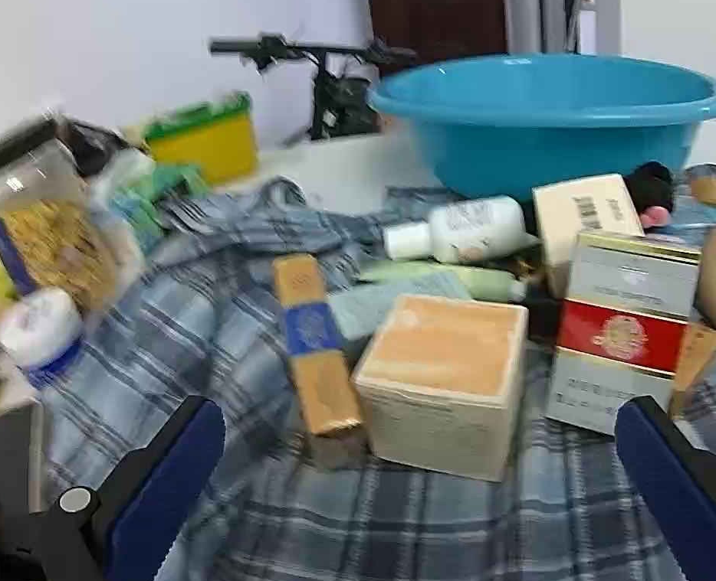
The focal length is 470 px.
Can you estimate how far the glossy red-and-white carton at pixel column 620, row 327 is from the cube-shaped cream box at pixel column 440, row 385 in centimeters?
8.2 centimeters
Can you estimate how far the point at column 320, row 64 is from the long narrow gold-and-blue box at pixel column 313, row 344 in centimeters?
89.1 centimeters
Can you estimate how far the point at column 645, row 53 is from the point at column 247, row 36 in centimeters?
139.4 centimeters
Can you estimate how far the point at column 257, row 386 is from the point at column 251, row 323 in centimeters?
4.9 centimeters
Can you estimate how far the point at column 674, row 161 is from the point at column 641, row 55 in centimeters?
141.7 centimeters
